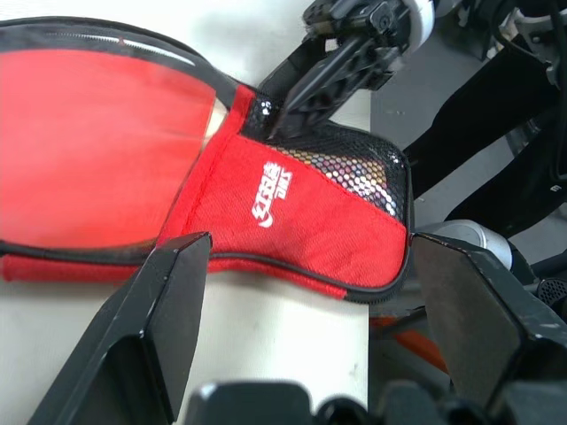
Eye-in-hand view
What's the distance from my viewpoint to pixel [324, 128]?
1) 12.3 inches 2) 5.7 inches 3) 8.4 inches
Answer: 3
Could you estimate how far pixel [66, 277] is from the camera?
1) 25.7 inches 2) 11.8 inches 3) 5.4 inches 4) 56.3 inches
Answer: 3
Compute the depth of pixel [210, 79] in camera coordinates.
1) 4.3 inches 2) 8.5 inches
Answer: 2
is pixel [407, 262] nearer to camera compared to pixel [126, 295]
1) Yes 2) No
Answer: 2
